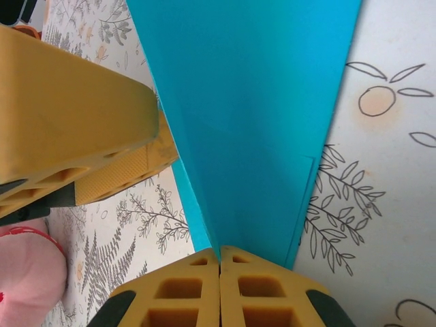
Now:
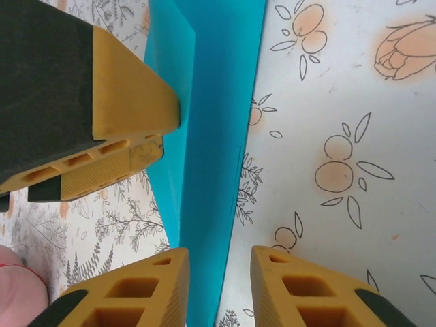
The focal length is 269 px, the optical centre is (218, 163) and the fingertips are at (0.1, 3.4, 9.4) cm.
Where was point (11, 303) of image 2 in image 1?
[27, 273]
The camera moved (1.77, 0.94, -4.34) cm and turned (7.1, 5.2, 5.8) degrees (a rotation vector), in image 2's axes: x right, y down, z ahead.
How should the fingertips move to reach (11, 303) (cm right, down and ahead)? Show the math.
In image 1: (27, 273)
Lens distortion: small
Without the rotation = (27, 273) rotated by (-7.1, -5.2, -5.8) degrees = (-12, 348)
Parallax in y = 348 − 303 = 45 px
Pixels from centre = 348 − 163 = 185 px
Depth = (focal length × move down − pixels from centre × move ahead) ÷ parallax = (269 × 0.94 − 185 × (-4.34)) ÷ 45 = (252.86 − (-802.9)) ÷ 45 = 1055.76 ÷ 45 = 23.5 cm
Right of the camera ≈ -18.2 cm
Down from the camera ≈ 12.3 cm
Offset = (right, down, depth) − fingertips = (-18.2, 12.3, 23.5) − (0.1, 3.4, 9.4) = (-18.3, 8.9, 14.1) cm
Would closing now pinch that exact spot? no
